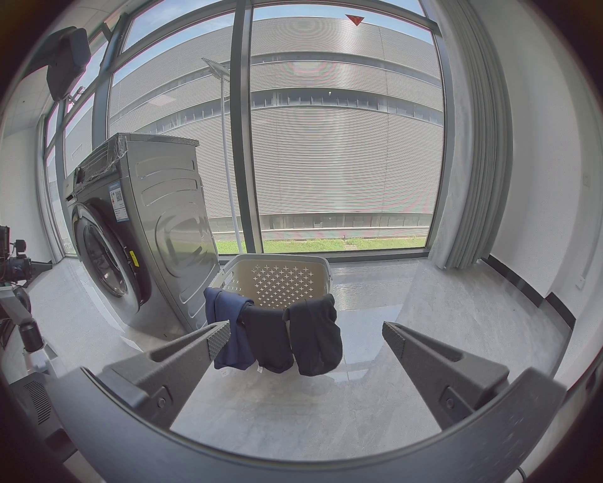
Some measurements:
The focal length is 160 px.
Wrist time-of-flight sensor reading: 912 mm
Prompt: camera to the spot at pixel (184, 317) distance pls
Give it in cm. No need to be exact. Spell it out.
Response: Fifty centimetres

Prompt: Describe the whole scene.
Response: A gripper with two jaws faces a light-coloured basket with dark garments draped over its edge, on a shiny pale floor. A dark grey front-loading washing machine stands to the left. Tall windows behind look out on a large building with a strip of grass, and a grey curtain hangs on the right.

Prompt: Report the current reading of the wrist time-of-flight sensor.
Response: The wrist time-of-flight sensor reads 912 mm.

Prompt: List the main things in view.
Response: Washing machine, basket, dark garments, windows, curtain, gripper jaws

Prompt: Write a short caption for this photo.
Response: Gripper facing a laundry basket beside a washer

